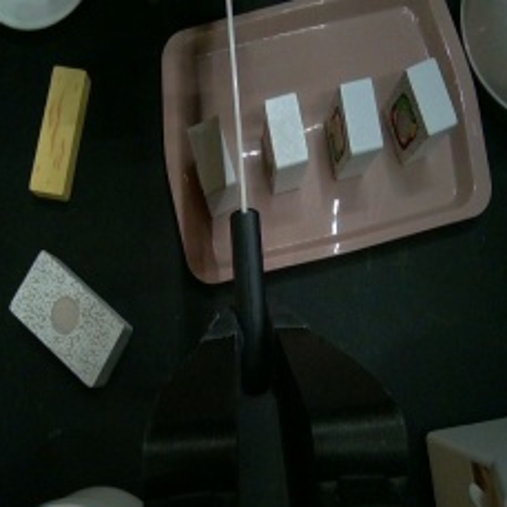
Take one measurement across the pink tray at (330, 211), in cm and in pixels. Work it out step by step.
True size ≈ 22.5 cm
Edge pixels: (164, 155), (472, 84)
Apparent size = √((472 − 164)² + (155 − 84)²) = 316 px
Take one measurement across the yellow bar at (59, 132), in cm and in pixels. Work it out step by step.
True size ≈ 2.8 cm
Edge pixels: (41, 129), (80, 137)
Apparent size = √((80 − 41)² + (137 − 129)²) = 40 px
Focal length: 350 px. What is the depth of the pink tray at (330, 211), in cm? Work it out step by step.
Depth = focal length × true size / apparent size = 350 × 22.5 / 316 = 24.9 cm
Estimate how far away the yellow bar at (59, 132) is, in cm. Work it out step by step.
Depth = focal length × true size / apparent size = 350 × 2.8 / 40 = 24.5 cm
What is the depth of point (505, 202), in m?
0.25
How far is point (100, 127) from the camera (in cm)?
26.6
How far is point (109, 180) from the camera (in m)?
0.26
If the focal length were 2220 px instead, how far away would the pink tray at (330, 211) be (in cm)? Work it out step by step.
Depth = focal length × true size / apparent size = 2220 × 22.5 / 316 = 158.1 cm
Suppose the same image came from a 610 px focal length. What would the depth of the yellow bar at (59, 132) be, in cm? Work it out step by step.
Depth = focal length × true size / apparent size = 610 × 2.8 / 40 = 42.7 cm
